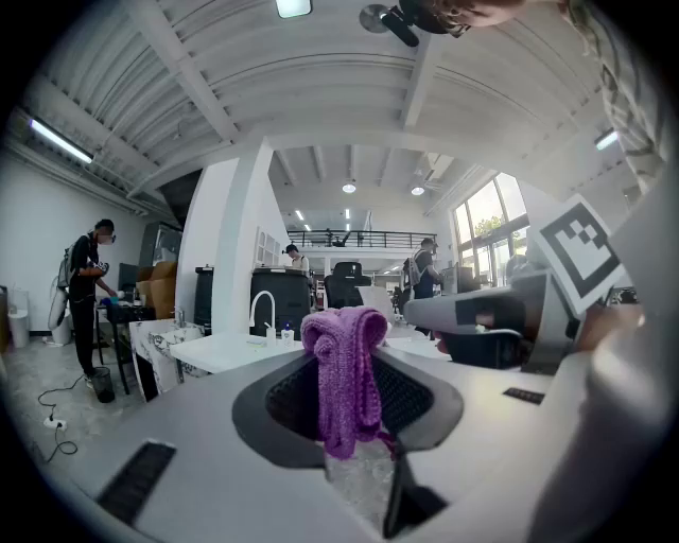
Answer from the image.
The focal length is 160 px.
Q: Which has the lower depth value, the spot at (310, 190) or the spot at (275, 234)?
A: spot at (275, 234)
Q: how far away is the spot at (225, 182) from the camera in this shot
Measure in metres. Just the number.
A: 1.88
Q: How much farther than the spot at (411, 308) is the spot at (325, 155) from the camera, in metres? Just the number.
A: 5.21
Q: Work out how far the spot at (342, 128) is from the camera's viewpoint. Measure in metres. Just the number.
A: 1.27
Q: What's the depth of the spot at (237, 178) in this frame, in metres? Just the number.
A: 1.20
Q: Distance between the spot at (325, 155) and the spot at (411, 308) please
Measure in metres. Just the number.
A: 6.88
